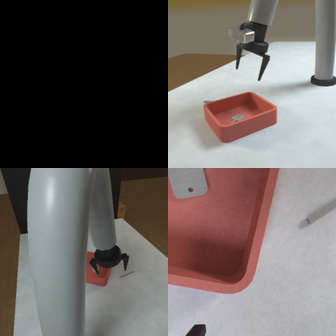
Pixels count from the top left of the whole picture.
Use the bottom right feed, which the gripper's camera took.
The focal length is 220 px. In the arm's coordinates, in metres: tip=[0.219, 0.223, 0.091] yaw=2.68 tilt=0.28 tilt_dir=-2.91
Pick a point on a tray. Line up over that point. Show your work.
Tray: at (196, 227)
Spot straight below the gripper: (258, 289)
Offset right in the image ≈ -0.050 m
Offset up in the image ≈ 0.056 m
Image right, in the arm's axes = (cos(yaw), sin(yaw)) = (cos(2.68), sin(2.68)) = (-0.895, 0.445)
Image up, in the arm's axes = (-sin(yaw), cos(yaw)) = (-0.445, -0.895)
Move = offset right × image right + offset up × image up = -0.050 × (-0.895, 0.445) + 0.056 × (-0.445, -0.895) = (0.020, -0.072) m
New position = tip + move = (0.219, 0.223) + (0.020, -0.072) = (0.239, 0.151) m
Length of the move = √(0.020² + (-0.072)²) = 0.075 m
Lined up before moving (within 0.02 m)? 0.075 ≥ 0.02, so no
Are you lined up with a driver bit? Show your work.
Driver bit: at (335, 204)
Spot straight below the gripper: (258, 289)
Offset right in the image ≈ 0.075 m
Offset up in the image ≈ 0.075 m
Image right, in the arm's axes = (cos(yaw), sin(yaw)) = (cos(2.68), sin(2.68)) = (-0.895, 0.445)
Image up, in the arm's axes = (-sin(yaw), cos(yaw)) = (-0.445, -0.895)
Move = offset right × image right + offset up × image up = 0.075 × (-0.895, 0.445) + 0.075 × (-0.445, -0.895) = (-0.101, -0.034) m
New position = tip + move = (0.219, 0.223) + (-0.101, -0.034) = (0.118, 0.189) m
Length of the move = √((-0.101)² + (-0.034)²) = 0.107 m
Lined up (within 0.02 m)? 0.107 ≥ 0.02, so no
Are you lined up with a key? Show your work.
Key: at (187, 181)
Spot straight below the gripper: (258, 289)
Offset right in the image ≈ -0.054 m
Offset up in the image ≈ 0.093 m
Image right, in the arm's axes = (cos(yaw), sin(yaw)) = (cos(2.68), sin(2.68)) = (-0.895, 0.445)
Image up, in the arm's axes = (-sin(yaw), cos(yaw)) = (-0.445, -0.895)
Move = offset right × image right + offset up × image up = -0.054 × (-0.895, 0.445) + 0.093 × (-0.445, -0.895) = (0.007, -0.107) m
New position = tip + move = (0.219, 0.223) + (0.007, -0.107) = (0.226, 0.116) m
Length of the move = √(0.007² + (-0.107)²) = 0.107 m
Lined up (within 0.02 m)? 0.107 ≥ 0.02, so no
